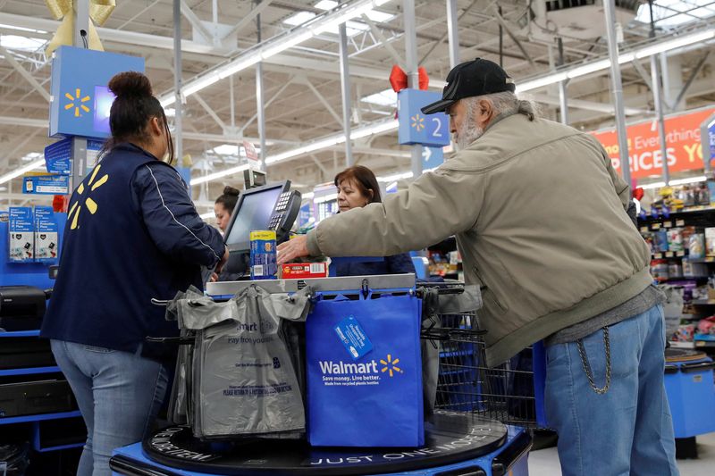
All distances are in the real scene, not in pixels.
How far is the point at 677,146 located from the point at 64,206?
1119 centimetres

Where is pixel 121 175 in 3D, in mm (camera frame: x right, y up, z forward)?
(-731, 194, 2240)

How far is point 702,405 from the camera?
4914 mm

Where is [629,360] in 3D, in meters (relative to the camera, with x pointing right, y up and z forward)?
(0.73, -0.33, 1.94)

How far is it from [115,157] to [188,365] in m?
0.77

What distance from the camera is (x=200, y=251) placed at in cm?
220

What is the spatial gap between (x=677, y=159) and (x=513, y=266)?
40.5ft

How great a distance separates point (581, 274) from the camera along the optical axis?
1.93 m

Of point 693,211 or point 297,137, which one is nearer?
point 693,211

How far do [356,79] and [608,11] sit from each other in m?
8.53

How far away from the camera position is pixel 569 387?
1.95 meters

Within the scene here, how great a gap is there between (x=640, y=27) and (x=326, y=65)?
628 centimetres

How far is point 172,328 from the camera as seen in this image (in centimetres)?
224

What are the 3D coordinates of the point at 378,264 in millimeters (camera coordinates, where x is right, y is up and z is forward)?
(110, -141, 3783)

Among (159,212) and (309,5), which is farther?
(309,5)

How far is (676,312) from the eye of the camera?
5723 mm

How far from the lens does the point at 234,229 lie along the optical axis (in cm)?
314

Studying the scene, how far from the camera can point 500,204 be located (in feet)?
6.55

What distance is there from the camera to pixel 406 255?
3773mm

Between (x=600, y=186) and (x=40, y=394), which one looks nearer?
(x=600, y=186)

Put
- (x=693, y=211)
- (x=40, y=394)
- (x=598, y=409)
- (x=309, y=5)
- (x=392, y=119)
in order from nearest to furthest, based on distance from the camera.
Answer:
(x=598, y=409) → (x=40, y=394) → (x=693, y=211) → (x=309, y=5) → (x=392, y=119)

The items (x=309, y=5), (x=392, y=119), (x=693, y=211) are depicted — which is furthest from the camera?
(x=392, y=119)

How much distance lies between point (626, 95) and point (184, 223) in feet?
62.4
